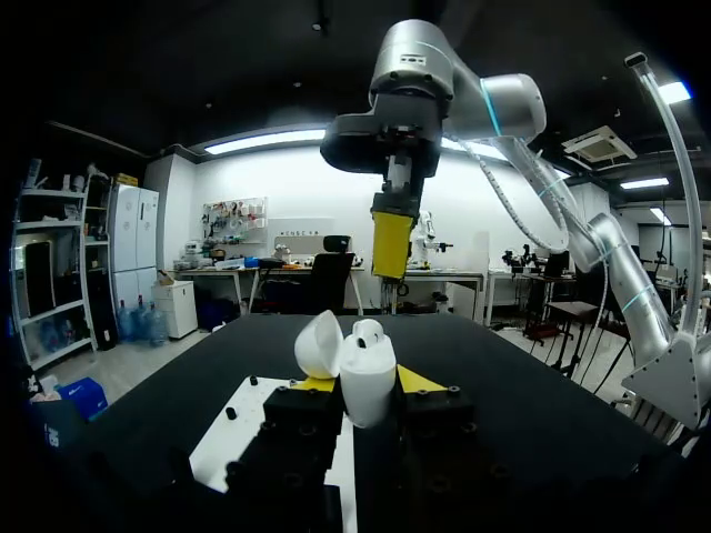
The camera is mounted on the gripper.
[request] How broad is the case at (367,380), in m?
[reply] 0.027
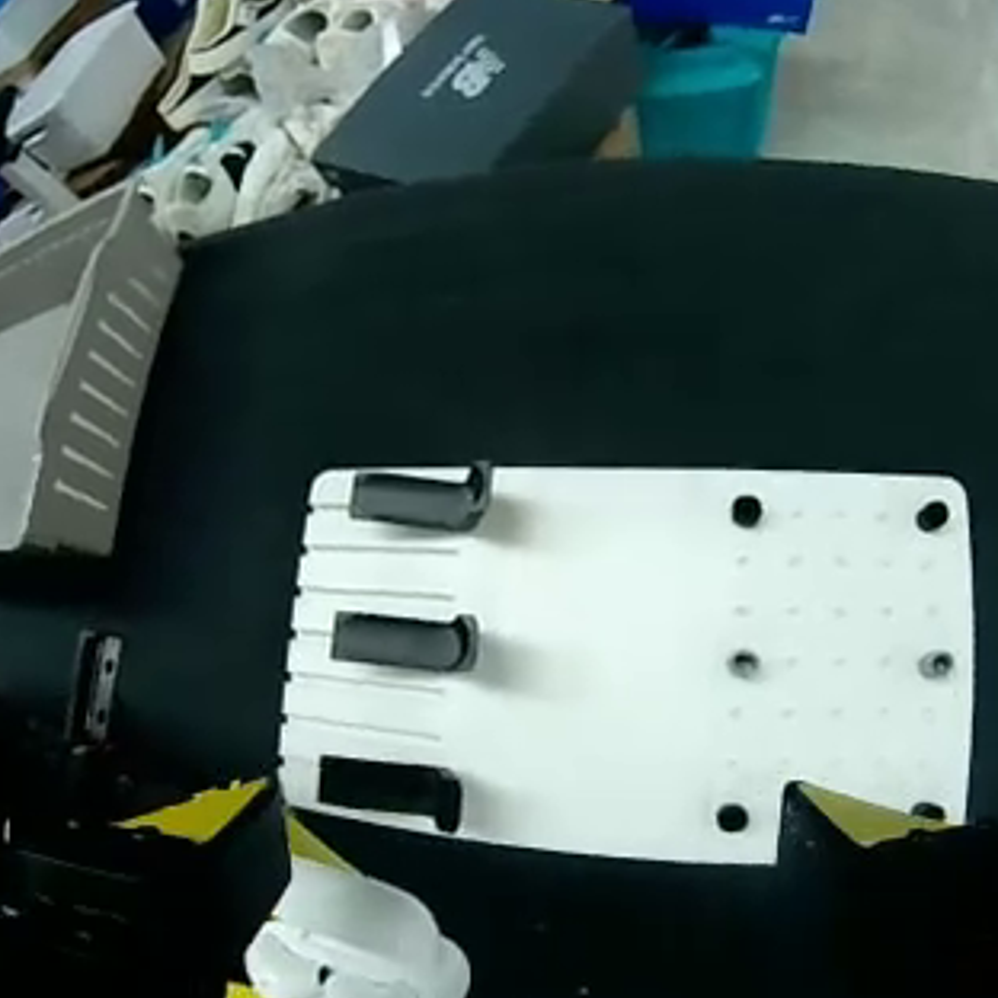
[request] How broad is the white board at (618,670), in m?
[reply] 0.161
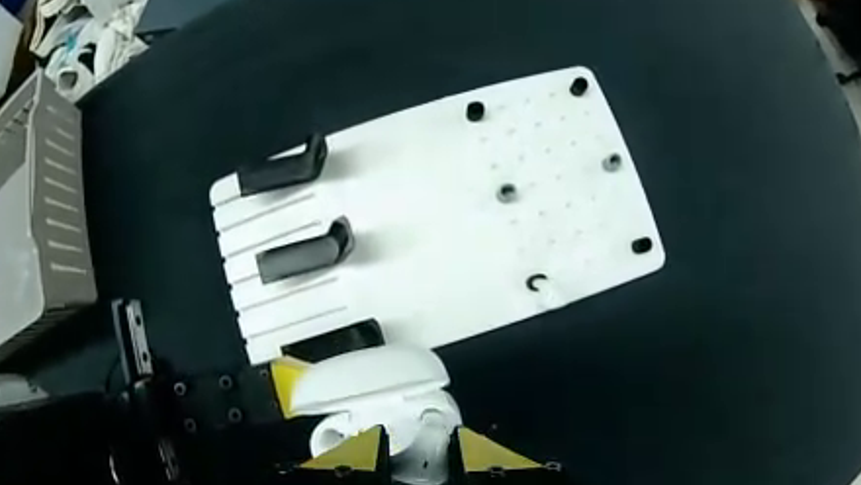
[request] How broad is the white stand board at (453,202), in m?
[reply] 0.159
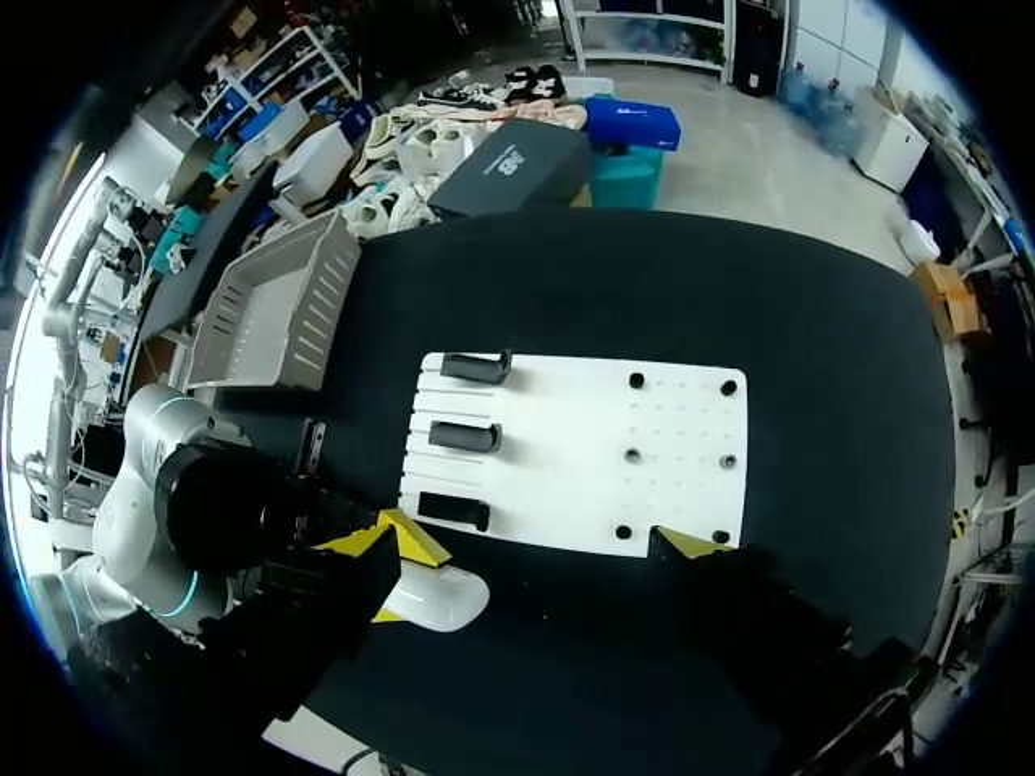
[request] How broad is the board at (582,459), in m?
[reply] 0.161
